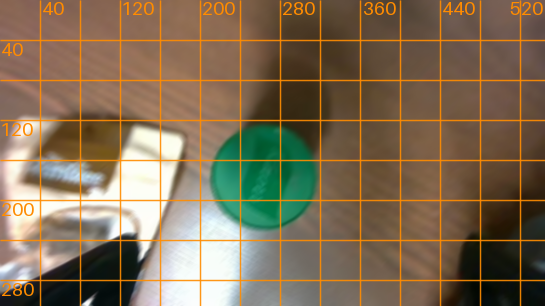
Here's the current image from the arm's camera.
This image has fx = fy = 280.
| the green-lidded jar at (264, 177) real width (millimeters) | 64 |
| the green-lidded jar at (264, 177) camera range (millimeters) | 169 |
